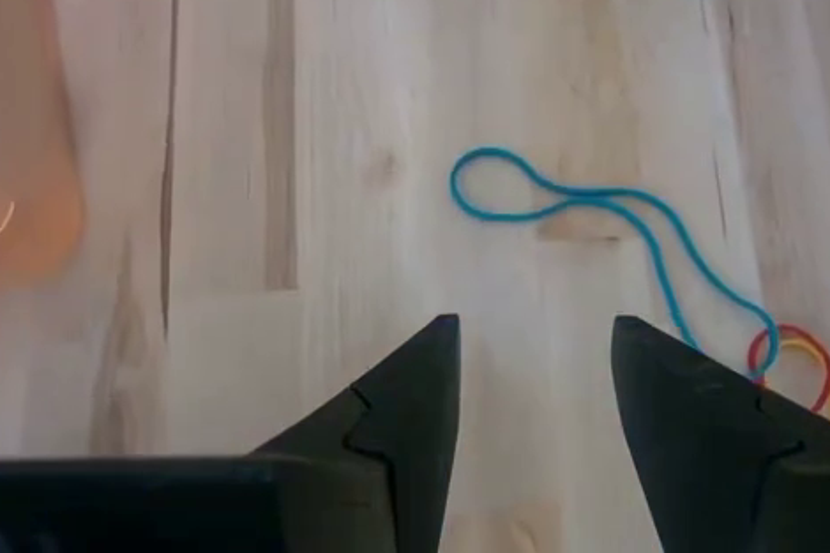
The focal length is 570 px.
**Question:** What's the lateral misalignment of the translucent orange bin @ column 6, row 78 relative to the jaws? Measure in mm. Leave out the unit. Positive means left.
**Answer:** +151

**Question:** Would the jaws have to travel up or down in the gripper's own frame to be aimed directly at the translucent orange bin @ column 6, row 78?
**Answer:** up

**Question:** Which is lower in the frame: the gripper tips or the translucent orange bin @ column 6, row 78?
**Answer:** the gripper tips

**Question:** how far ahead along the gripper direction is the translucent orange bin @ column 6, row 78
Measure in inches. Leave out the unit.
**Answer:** 2.9

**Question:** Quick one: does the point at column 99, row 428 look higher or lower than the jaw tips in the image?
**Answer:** lower

